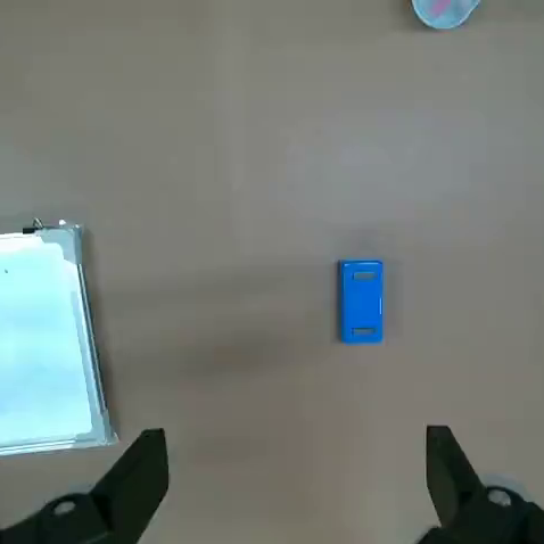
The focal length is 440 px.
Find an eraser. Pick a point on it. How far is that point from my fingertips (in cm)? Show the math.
Where the fingertips would meet: pixel (300, 429), depth ≈ 15.6 cm
Eraser: pixel (360, 301), depth ≈ 56.9 cm
Forward = object depth - fingertip depth = 56.9 - 15.6 = 41.3 cm
Right of the fingertips ≈ 5.4 cm
Down from the fingertips ≈ -2.1 cm
Total distance = sqrt(forward^2 + right^2 + down^2) = sqrt(41.3^2 + 5.4^2 + (-2.1)^2) = 41.7 cm
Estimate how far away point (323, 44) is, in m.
0.550
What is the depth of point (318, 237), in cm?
58.3
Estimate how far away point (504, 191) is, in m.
0.587
